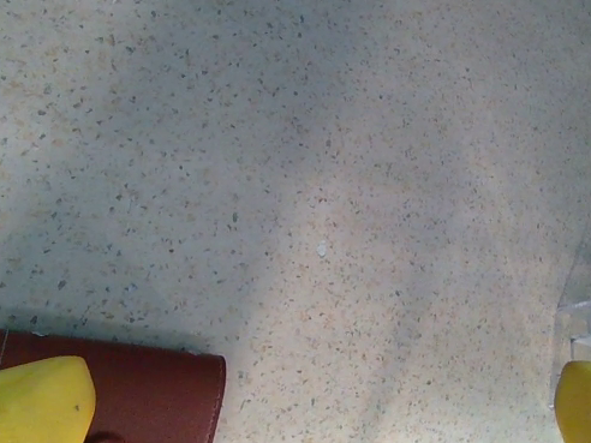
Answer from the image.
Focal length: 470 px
i need the depth for the spot at column 204, row 91
In centimeters, please. Answer in JSON. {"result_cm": 26.8}
i need the depth for the spot at column 312, row 235
In centimeters, please. Answer in JSON. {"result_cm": 30.0}
i need the depth for the spot at column 137, row 407
In centimeters, please. Answer in JSON. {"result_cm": 21.7}
i need the depth for the spot at column 448, row 411
In centimeters, please. Answer in JSON. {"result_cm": 35.6}
i need the depth for the spot at column 66, row 145
In centimeters, please. Answer in JSON. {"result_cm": 22.9}
i need the depth for the spot at column 380, row 71
In centimeters, please. Answer in JSON. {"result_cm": 34.2}
How far off is the spot at column 380, row 71 from the spot at column 312, row 235 in centimeters? Answer in JSON. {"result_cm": 13.7}
